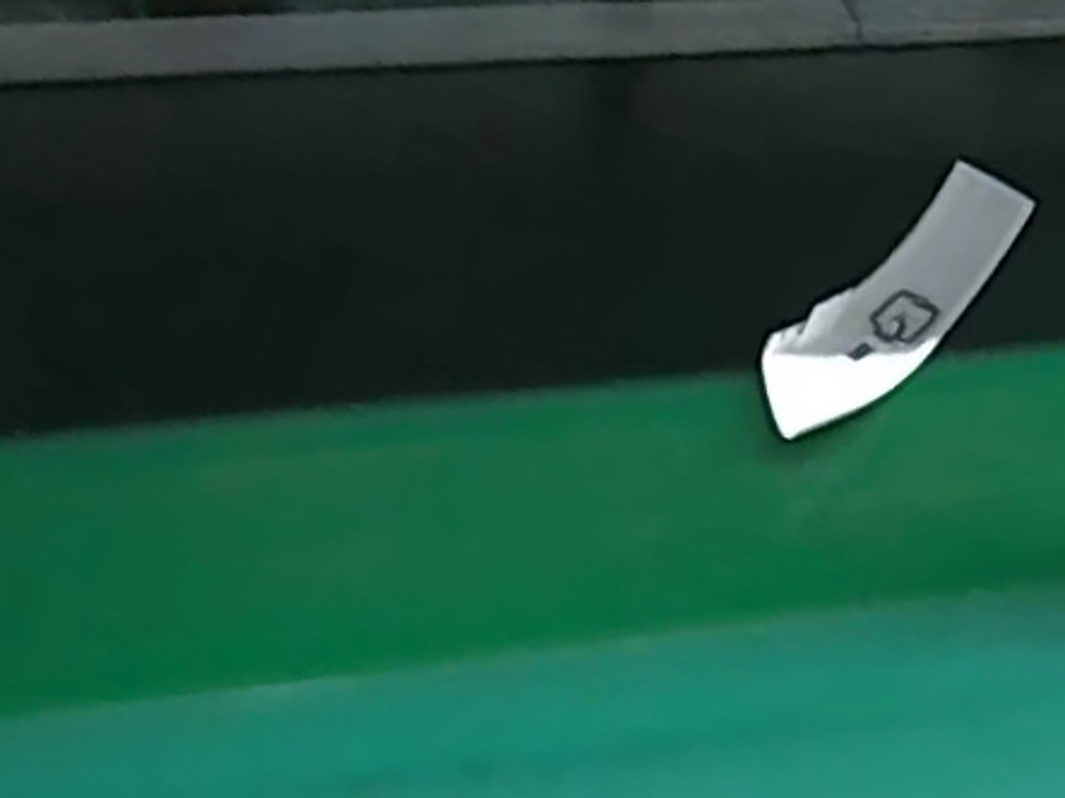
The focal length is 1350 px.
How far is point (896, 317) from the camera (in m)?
0.561
